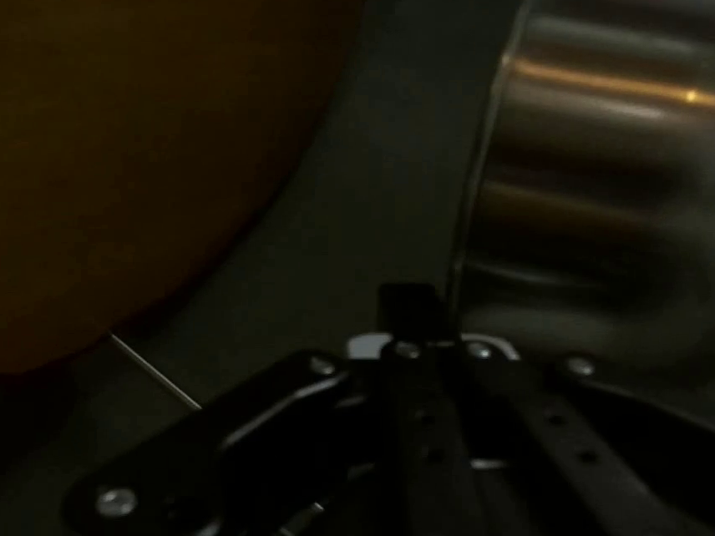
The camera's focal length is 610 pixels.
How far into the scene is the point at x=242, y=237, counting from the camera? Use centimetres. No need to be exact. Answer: 102 cm, roughly.
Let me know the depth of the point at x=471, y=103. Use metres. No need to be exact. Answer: Estimated at 1.05 m.
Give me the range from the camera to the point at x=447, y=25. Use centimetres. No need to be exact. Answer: About 114 cm from the camera.
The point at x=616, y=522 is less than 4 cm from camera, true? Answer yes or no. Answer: No.
